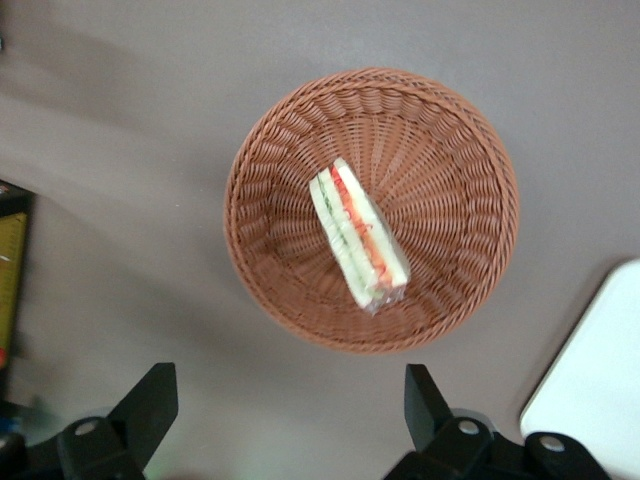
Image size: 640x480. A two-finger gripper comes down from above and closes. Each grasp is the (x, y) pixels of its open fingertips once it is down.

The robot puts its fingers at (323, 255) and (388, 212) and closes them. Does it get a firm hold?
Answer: Yes

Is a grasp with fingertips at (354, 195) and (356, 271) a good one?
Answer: No

